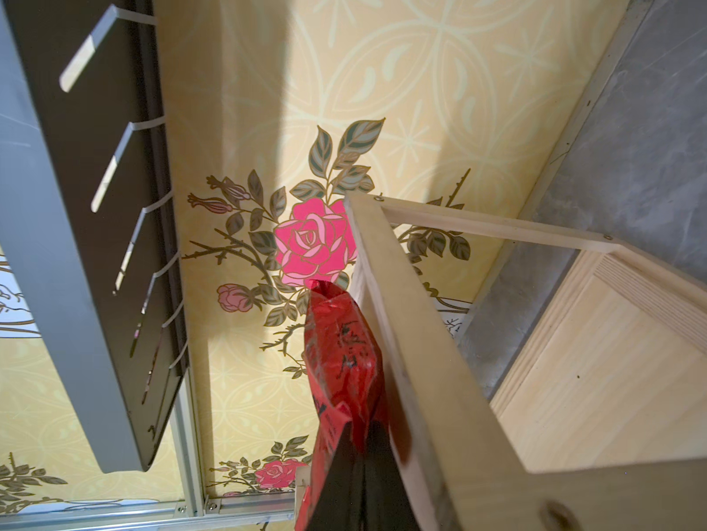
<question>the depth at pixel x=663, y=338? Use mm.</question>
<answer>196 millimetres</answer>
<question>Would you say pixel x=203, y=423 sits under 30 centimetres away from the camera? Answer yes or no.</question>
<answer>no</answer>
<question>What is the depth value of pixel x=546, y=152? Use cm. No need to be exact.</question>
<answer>34 centimetres</answer>
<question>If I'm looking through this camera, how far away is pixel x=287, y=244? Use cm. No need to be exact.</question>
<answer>37 centimetres</answer>
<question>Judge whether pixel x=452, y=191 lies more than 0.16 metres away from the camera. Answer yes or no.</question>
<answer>yes</answer>
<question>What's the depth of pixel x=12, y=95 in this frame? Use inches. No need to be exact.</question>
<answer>5 inches</answer>
